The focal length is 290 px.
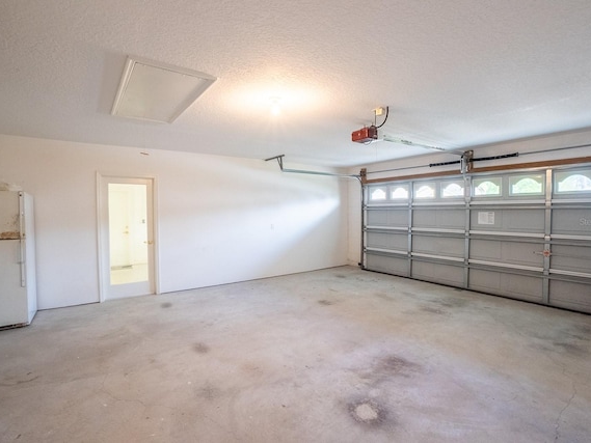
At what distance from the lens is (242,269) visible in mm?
5819

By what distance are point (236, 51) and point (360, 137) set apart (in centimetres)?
186

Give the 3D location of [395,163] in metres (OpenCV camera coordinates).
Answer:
(2.19, -1.29, 6.45)

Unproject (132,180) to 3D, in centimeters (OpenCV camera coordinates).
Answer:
(-272, -69, 470)

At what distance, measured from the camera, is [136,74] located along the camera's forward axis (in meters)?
2.21

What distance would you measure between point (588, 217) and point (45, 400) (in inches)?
253

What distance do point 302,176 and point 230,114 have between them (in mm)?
3596

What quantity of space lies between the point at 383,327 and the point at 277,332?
130 cm

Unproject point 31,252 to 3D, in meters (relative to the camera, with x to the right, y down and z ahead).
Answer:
(-3.56, 0.42, 3.77)

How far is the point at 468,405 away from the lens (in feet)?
7.09

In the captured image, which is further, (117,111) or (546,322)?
(546,322)

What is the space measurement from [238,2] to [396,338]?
131 inches

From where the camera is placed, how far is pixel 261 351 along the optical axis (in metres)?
2.93

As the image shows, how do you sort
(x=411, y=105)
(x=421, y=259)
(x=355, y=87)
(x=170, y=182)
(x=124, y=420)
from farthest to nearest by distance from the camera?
(x=421, y=259), (x=170, y=182), (x=411, y=105), (x=355, y=87), (x=124, y=420)

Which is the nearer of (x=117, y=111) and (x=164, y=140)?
(x=117, y=111)

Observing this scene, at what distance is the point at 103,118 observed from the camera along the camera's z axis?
10.6 ft

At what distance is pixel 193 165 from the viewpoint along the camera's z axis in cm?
519

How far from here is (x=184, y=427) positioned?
1.87 metres

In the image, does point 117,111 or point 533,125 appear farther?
point 533,125

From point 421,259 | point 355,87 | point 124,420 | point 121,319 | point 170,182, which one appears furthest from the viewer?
point 421,259

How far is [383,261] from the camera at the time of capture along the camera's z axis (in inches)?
265

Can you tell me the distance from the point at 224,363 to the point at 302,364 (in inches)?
28.7

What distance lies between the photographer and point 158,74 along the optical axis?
223cm
